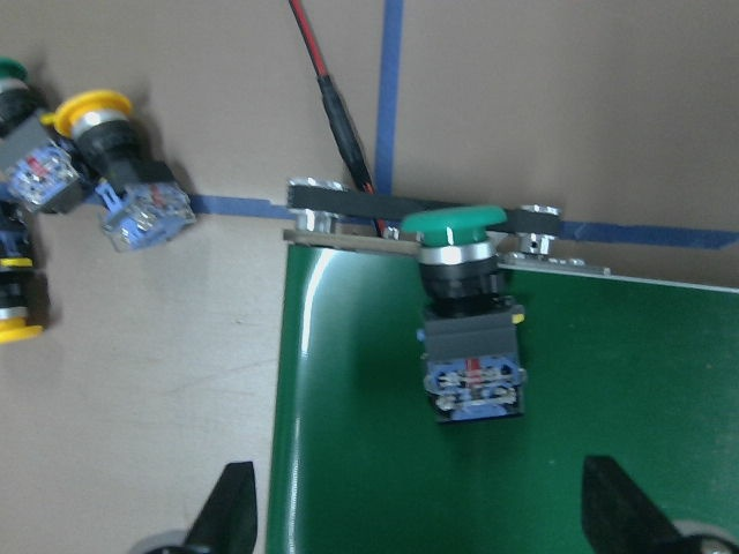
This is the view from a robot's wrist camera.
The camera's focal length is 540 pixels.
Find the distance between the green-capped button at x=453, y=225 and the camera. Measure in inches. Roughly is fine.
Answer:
roughly 8 in
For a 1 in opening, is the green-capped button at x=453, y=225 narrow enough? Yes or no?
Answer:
yes
